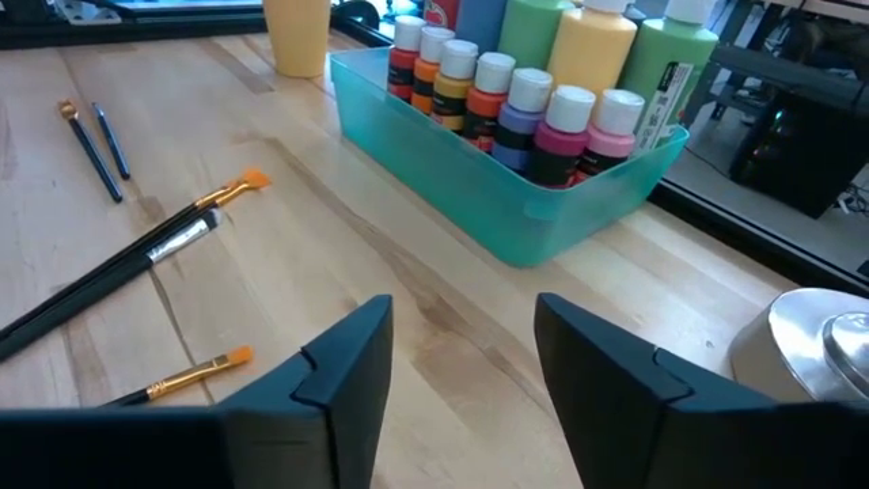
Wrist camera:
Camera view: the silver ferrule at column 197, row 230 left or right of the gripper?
left

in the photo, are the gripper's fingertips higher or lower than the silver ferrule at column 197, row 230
lower

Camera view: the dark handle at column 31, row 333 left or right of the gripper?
left

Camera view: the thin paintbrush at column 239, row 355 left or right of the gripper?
left

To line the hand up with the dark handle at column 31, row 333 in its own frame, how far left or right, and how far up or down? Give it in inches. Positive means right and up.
[-7.9, -2.3]

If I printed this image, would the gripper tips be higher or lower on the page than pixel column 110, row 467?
higher

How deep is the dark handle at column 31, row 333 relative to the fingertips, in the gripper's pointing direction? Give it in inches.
3.3

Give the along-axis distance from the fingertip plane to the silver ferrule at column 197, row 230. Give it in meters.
0.167

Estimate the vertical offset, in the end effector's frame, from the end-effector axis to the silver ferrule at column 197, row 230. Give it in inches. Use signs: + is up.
-1.4

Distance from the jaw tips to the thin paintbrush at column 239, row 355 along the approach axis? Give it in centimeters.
8.5

